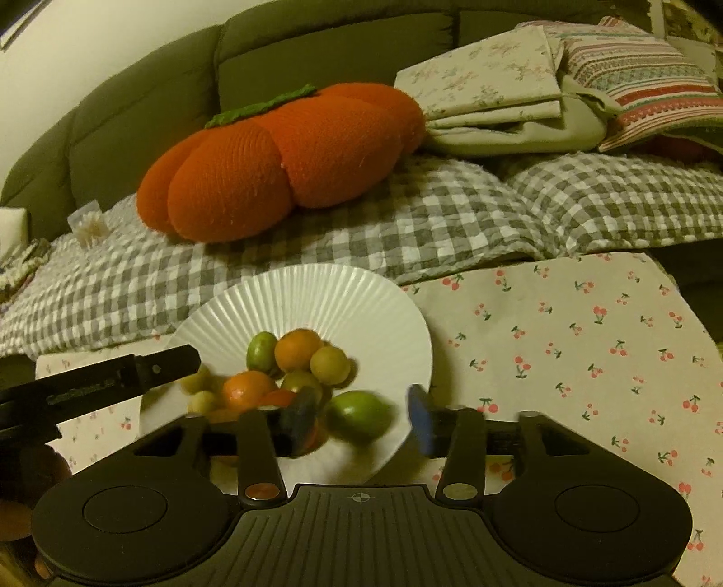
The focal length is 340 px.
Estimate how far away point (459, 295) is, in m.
0.263
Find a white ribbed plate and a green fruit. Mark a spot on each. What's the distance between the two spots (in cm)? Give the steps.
White ribbed plate: at (355, 308), depth ~ 25.5 cm
Green fruit: at (357, 416), depth ~ 17.5 cm
Gap in the image plane ~ 5.9 cm
Depth gap = 25.5 - 17.5 = 8.0 cm
Straight-line distance = sqrt(gap in the image plane**2 + depth gap**2) = sqrt(5.9**2 + 8.0**2) = 9.9 cm
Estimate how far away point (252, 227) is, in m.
0.287
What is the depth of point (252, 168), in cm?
26.1
